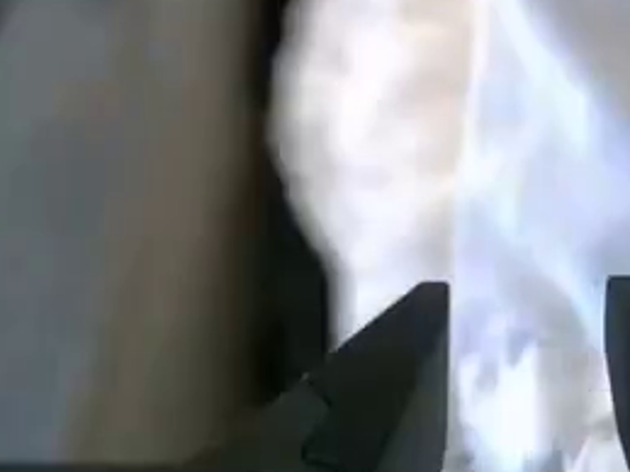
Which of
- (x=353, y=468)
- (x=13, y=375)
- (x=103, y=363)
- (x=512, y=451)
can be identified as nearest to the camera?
(x=353, y=468)

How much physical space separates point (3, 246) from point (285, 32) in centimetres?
157.7

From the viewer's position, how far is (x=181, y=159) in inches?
9.73

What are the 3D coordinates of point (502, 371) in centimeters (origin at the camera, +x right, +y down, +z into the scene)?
(4.3, 3.1, 17.9)

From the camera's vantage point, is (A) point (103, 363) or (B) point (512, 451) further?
(A) point (103, 363)

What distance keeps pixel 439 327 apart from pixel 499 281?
9.6 centimetres

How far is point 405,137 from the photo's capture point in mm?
215

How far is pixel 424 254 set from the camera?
0.673 feet

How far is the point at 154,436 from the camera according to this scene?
0.250 metres

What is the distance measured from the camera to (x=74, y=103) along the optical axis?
171.9 cm

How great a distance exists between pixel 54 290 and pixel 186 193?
1463mm

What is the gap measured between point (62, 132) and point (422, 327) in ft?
5.660

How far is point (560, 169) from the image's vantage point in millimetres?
169

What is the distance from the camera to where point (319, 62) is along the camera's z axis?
0.238m

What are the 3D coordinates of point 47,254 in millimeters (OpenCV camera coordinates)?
(-510, 31, 1664)

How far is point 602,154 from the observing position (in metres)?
0.162

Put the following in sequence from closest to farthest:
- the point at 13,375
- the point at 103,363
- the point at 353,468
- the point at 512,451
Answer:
the point at 353,468
the point at 512,451
the point at 103,363
the point at 13,375

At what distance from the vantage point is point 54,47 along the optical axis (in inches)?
70.10

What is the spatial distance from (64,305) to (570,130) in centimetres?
154.7

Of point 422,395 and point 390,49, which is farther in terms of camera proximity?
point 390,49

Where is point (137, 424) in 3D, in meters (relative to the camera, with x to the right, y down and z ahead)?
(-0.050, 0.054, 0.245)

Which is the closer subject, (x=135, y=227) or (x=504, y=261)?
(x=504, y=261)

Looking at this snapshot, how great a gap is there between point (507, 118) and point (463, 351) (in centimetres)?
5.6
